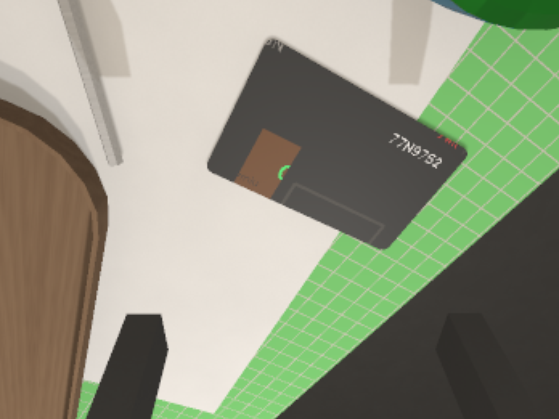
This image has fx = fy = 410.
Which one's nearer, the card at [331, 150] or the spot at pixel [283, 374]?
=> The card at [331, 150].
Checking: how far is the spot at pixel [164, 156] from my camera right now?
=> Roughly 15.5 cm.
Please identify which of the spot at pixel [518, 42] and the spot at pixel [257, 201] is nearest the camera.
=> The spot at pixel [518, 42].
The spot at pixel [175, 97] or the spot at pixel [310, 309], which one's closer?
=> The spot at pixel [175, 97].
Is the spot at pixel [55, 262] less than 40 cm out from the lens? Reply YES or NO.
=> YES.
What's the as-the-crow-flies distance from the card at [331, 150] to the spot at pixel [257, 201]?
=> Roughly 3.7 cm.
